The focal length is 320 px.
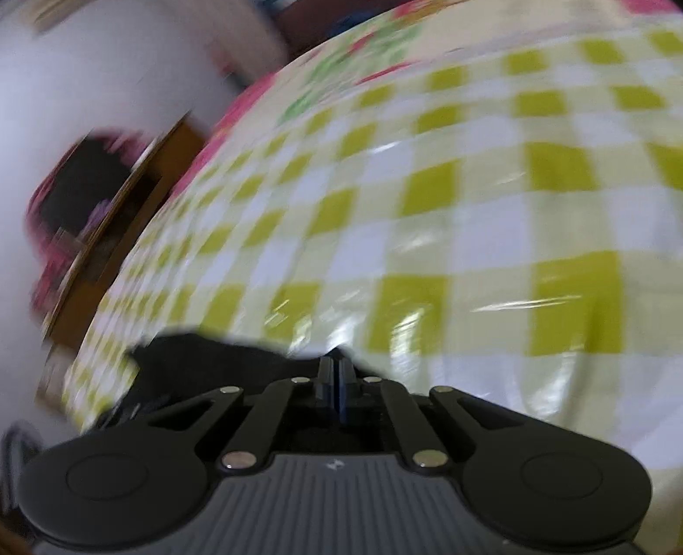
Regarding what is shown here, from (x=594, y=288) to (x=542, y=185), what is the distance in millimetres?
88

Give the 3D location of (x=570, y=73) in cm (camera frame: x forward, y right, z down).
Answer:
(23.1, 24.8, -22.3)

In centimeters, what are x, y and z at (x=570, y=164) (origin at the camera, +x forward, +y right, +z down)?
(18.3, 16.7, -8.4)

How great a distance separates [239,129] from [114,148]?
4.099 ft

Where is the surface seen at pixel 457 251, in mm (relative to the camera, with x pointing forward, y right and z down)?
(209, 78, -18)

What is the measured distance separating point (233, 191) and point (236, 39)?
2.076 metres

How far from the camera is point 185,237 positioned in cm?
55.0

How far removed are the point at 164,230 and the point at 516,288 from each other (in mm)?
845

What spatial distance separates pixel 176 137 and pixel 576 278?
176.8 centimetres

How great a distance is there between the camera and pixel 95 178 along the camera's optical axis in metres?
1.369

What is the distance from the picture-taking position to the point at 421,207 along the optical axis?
251 mm

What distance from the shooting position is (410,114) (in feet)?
1.114

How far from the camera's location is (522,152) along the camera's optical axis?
21.4 cm

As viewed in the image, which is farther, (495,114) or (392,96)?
(392,96)

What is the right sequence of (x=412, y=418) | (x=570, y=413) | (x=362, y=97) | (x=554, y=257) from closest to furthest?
(x=412, y=418) → (x=570, y=413) → (x=554, y=257) → (x=362, y=97)

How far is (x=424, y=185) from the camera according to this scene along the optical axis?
0.864 feet

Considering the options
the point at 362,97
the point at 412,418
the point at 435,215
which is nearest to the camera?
the point at 412,418

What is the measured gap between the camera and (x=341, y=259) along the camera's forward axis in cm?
27.7

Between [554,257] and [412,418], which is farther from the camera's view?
[554,257]

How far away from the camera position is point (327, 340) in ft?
0.776

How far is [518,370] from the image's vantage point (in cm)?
14.3

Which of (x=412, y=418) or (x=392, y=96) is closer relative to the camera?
(x=412, y=418)

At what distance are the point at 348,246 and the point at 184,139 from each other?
1.594 m
